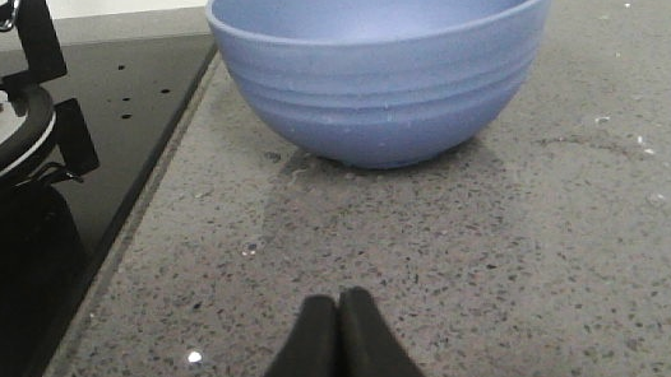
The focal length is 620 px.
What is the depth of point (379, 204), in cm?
26.0
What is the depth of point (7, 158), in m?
0.302
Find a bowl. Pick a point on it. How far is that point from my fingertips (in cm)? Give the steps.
Where the fingertips would meet: pixel (345, 338), depth ≈ 11.7 cm
Bowl: pixel (382, 54), depth ≈ 21.4 cm
Forward = object depth − fingertip depth = 21.4 − 11.7 = 9.7 cm
Right of the fingertips ≈ 1.3 cm
Down from the fingertips ≈ -7.1 cm
Distance = √(forward² + right² + down²) = √(9.7² + 1.3² + (-7.1)²) = 12.1 cm
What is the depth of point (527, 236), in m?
0.233
